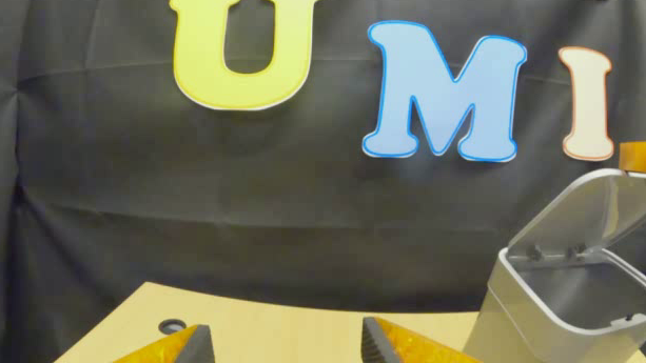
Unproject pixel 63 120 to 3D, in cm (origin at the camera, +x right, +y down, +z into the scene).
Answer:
(-70.0, -19.0, 70.7)

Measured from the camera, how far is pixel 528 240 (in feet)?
1.332

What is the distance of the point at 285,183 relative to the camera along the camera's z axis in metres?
0.763

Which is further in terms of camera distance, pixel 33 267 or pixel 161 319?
pixel 33 267

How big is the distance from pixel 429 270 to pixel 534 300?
1.744 ft

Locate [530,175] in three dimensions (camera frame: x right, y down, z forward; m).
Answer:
(0.534, -0.015, 0.747)

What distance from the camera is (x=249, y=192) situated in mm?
766

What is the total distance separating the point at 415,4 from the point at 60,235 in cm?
121.5

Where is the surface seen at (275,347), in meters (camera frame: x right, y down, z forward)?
(-0.083, 0.374, 0.587)

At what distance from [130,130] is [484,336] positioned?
868 mm

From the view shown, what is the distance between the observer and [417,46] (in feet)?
2.268

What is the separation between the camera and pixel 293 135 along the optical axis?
73.8 centimetres

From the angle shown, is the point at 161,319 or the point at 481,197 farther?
the point at 481,197

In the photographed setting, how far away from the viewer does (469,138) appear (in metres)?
0.736

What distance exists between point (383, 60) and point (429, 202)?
0.383 metres

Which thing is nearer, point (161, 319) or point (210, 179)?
point (161, 319)

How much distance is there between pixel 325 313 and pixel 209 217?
38.0cm

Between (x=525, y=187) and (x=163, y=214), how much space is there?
921mm

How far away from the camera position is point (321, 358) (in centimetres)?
56.8

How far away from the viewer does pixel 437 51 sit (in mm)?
692

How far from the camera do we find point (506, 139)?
0.734m
